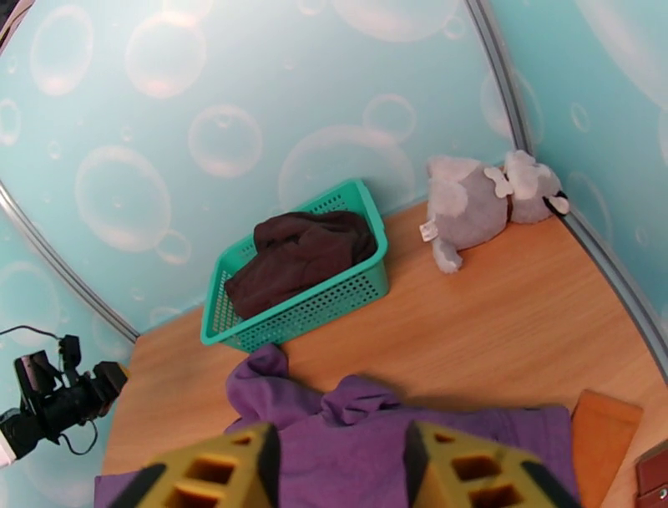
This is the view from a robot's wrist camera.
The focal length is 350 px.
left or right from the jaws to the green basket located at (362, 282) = right
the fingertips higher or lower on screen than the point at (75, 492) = higher
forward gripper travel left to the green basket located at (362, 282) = 0.39 m
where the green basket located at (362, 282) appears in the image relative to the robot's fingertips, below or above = above
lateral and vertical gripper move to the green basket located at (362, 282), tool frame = right 0.03 m, then down 0.18 m
